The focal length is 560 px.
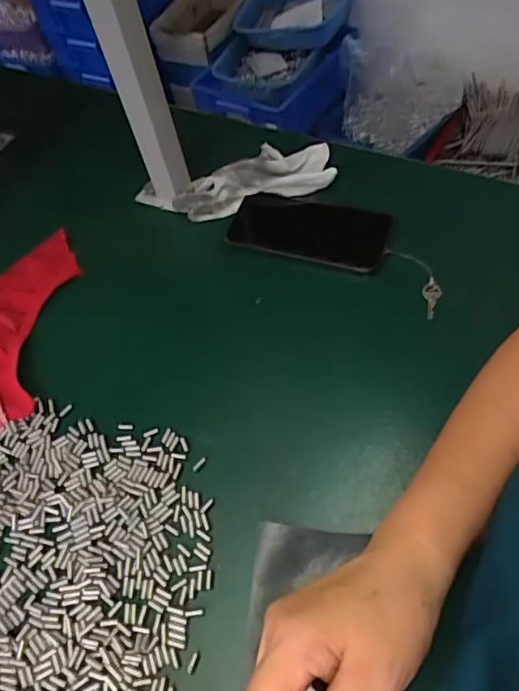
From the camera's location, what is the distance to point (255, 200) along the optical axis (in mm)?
602

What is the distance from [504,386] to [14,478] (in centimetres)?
39.2

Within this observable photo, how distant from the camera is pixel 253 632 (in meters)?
0.385

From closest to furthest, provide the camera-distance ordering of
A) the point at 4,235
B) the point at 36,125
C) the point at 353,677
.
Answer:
the point at 353,677, the point at 4,235, the point at 36,125

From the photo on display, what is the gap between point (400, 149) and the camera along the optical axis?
1.426m

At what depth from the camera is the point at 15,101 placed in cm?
95.7

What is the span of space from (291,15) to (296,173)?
119.9 cm

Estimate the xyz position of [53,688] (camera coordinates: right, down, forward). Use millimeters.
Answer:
(-142, 237, 380)

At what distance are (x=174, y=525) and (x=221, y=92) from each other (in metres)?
1.346

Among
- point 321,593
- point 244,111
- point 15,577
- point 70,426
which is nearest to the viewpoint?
point 321,593

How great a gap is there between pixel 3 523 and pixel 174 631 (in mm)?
169

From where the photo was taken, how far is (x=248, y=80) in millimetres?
1463

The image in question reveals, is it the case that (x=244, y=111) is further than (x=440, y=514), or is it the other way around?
(x=244, y=111)

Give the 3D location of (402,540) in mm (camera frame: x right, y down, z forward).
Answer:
(75, 103, 290)

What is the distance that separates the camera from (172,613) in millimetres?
395

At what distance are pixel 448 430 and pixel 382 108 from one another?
4.294ft

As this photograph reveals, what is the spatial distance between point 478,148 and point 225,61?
0.699 metres

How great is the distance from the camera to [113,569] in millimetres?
418

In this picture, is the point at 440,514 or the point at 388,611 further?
the point at 440,514

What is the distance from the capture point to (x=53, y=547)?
434mm

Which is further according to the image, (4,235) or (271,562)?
(4,235)

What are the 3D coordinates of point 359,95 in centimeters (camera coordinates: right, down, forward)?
(26.5, -65.9, 147.8)

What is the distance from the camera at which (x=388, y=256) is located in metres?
0.541
